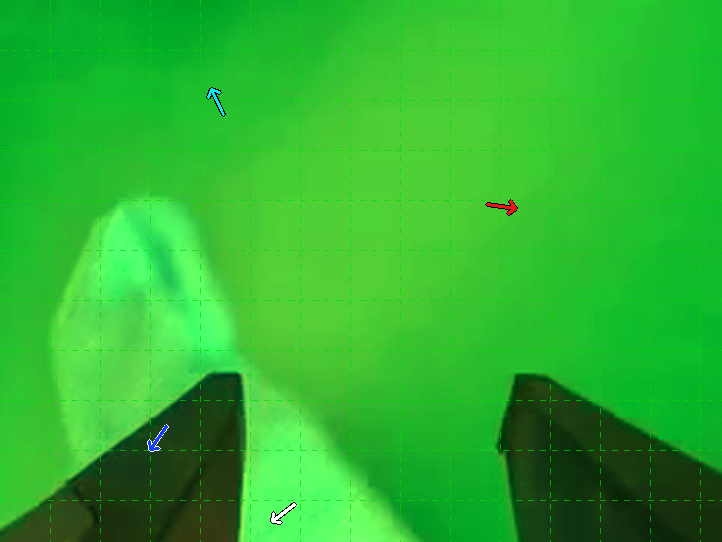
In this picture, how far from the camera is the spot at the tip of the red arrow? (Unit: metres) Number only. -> 0.30
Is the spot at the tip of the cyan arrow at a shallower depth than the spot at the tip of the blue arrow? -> no
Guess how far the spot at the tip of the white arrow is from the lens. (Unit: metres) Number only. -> 0.26
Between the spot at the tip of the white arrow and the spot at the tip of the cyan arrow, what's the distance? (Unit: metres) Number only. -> 0.14
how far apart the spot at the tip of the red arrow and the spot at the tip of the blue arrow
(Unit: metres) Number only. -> 0.23
